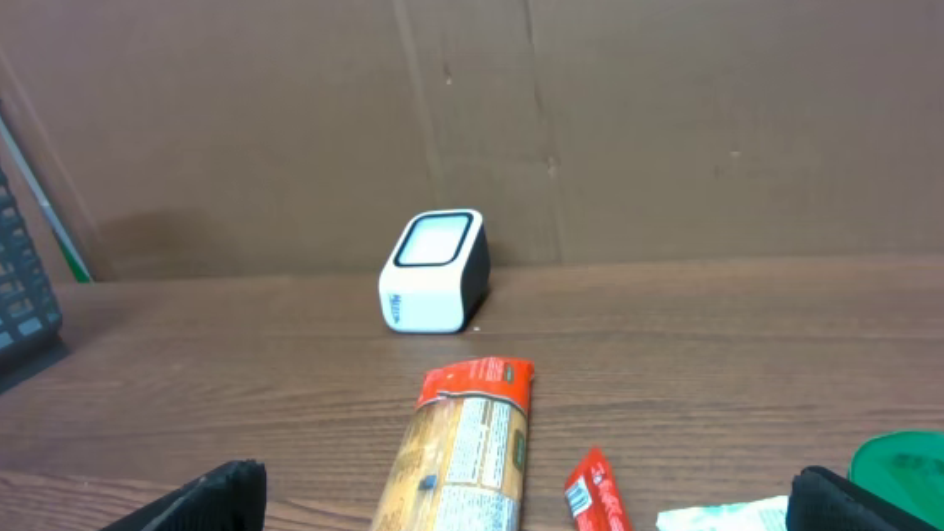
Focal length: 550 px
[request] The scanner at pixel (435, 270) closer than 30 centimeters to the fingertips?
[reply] no
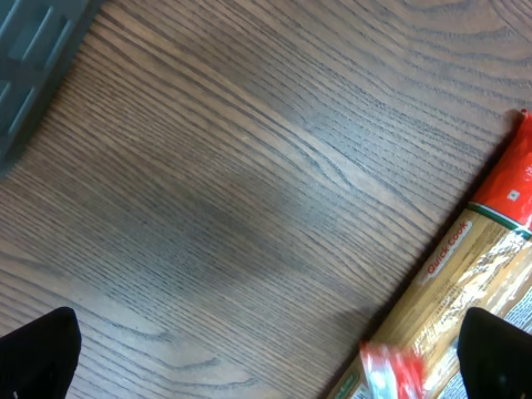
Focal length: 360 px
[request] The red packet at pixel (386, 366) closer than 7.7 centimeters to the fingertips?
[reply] no
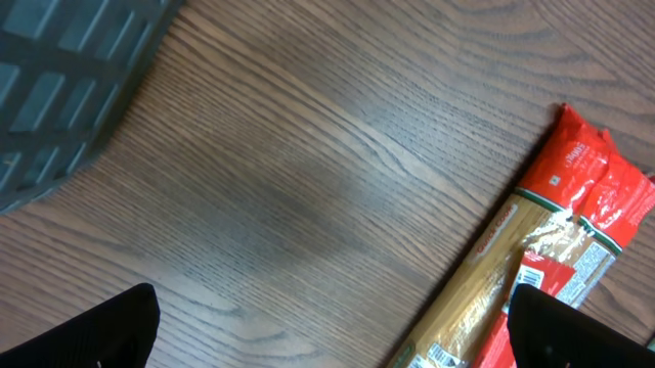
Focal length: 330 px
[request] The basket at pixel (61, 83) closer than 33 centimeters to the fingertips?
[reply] yes
